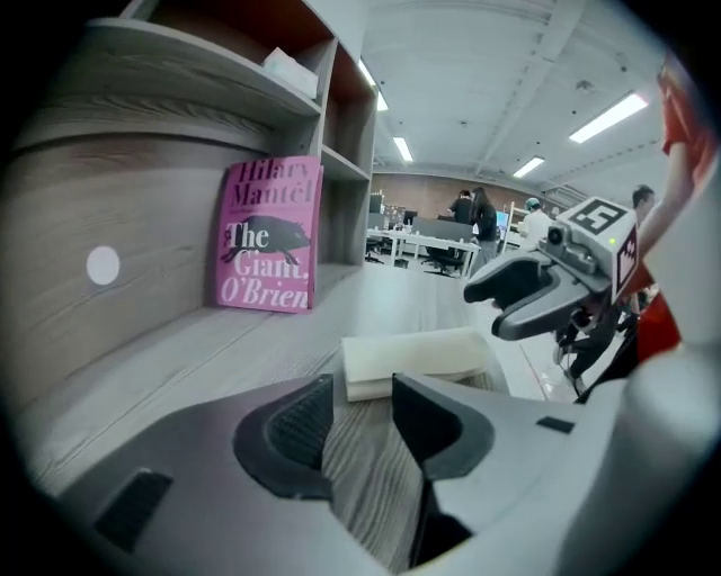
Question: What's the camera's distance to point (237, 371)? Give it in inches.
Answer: about 5.4 in

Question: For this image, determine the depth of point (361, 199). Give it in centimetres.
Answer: about 48.6 cm

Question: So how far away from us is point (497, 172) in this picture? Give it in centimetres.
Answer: about 311.1 cm

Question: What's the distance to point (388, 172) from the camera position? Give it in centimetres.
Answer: about 412.4 cm

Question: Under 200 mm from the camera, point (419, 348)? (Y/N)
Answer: Y

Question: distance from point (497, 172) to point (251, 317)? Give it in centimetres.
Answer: about 548.6 cm

